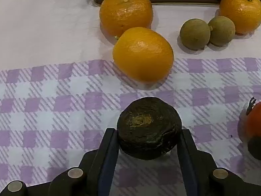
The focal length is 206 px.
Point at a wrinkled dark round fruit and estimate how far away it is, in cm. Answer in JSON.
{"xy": [149, 132], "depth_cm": 10.8}
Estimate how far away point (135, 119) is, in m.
0.114
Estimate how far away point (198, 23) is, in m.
0.146
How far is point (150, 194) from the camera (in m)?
0.119
